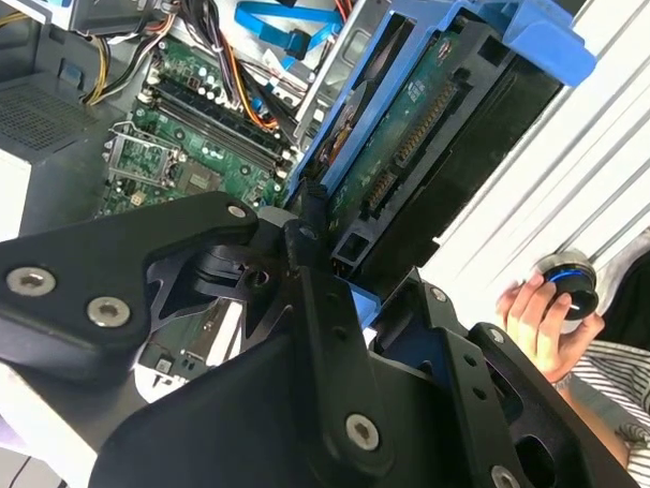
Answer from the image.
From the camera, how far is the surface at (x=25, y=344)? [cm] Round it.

6 cm, roughly.

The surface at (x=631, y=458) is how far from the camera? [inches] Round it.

Approximately 25 in.

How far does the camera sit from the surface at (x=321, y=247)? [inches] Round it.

Estimated at 5 in.

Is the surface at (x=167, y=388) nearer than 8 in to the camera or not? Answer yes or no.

no

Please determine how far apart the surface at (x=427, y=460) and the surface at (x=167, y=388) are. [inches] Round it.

They're about 15 in apart.

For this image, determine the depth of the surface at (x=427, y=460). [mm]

75 mm or so.

